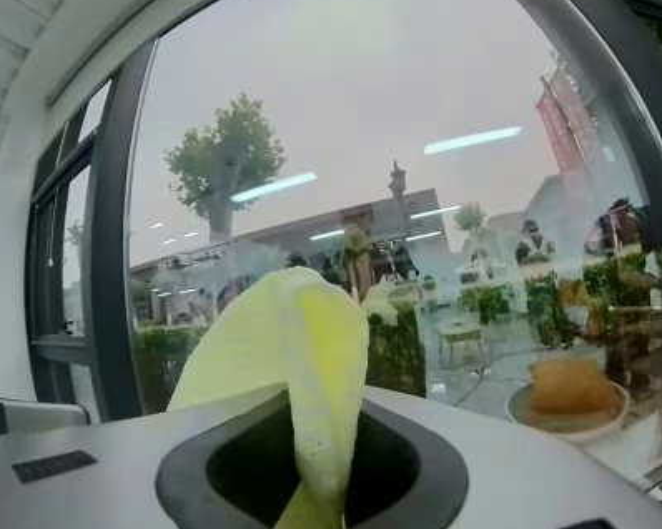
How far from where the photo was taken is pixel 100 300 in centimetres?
60.1

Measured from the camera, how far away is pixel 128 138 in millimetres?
731

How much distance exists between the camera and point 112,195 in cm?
67.1

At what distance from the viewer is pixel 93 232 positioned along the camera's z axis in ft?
1.984

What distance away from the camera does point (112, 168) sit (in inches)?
26.43

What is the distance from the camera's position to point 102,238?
630mm

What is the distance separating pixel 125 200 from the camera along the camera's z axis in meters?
0.714

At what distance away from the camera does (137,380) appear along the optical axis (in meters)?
0.649

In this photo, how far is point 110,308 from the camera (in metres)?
0.625

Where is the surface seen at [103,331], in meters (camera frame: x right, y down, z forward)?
(-0.685, 0.209, 0.592)
